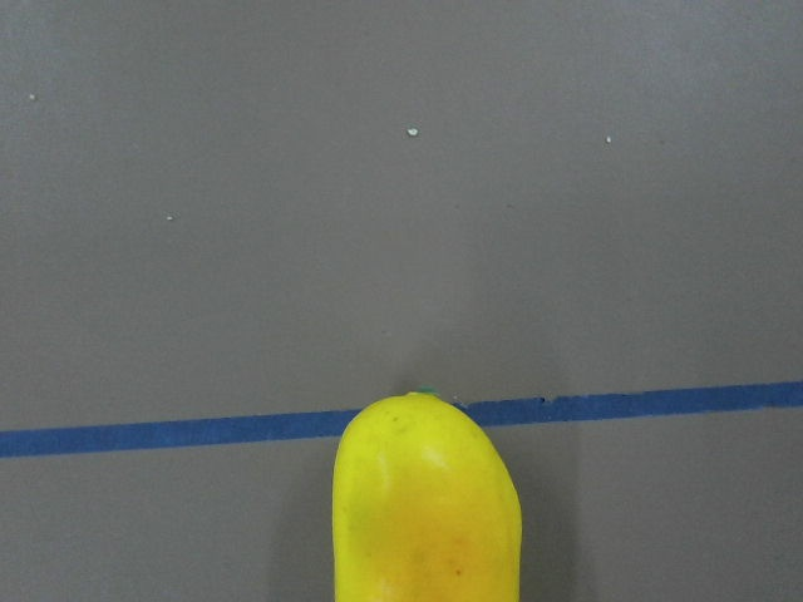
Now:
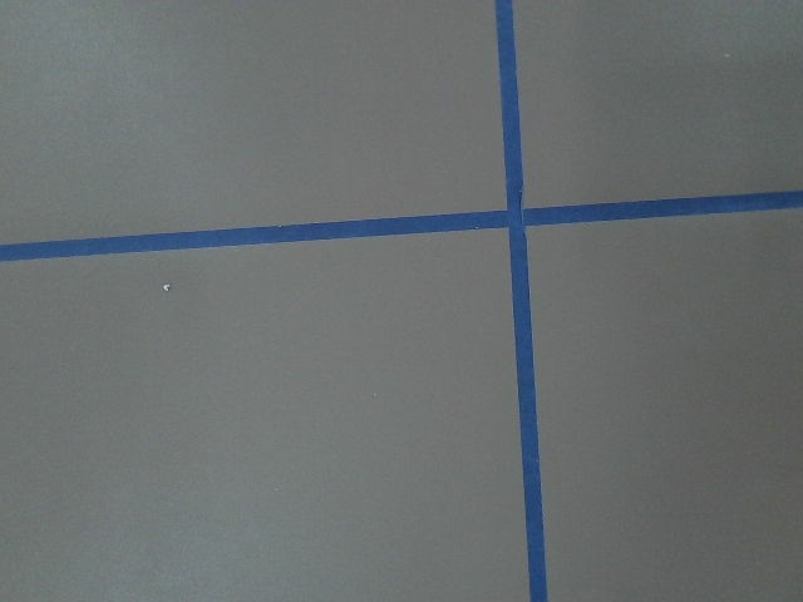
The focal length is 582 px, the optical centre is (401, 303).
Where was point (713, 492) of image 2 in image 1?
out of view
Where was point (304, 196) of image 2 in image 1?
out of view
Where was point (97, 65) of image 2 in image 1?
out of view
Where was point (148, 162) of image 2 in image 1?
out of view
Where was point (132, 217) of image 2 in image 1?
out of view
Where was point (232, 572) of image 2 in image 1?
out of view
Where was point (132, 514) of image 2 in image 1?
out of view
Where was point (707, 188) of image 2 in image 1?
[139, 408]
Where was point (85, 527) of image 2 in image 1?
out of view
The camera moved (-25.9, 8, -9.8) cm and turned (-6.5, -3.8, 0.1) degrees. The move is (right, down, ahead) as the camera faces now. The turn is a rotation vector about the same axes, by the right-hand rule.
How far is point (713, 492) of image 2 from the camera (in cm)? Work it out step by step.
Same point in image 1: out of view, so can't triangulate
Depth by eye ≈ 33.4 cm
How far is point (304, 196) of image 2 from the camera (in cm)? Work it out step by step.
Same point in image 1: out of view, so can't triangulate
Depth by eye ≈ 34.3 cm
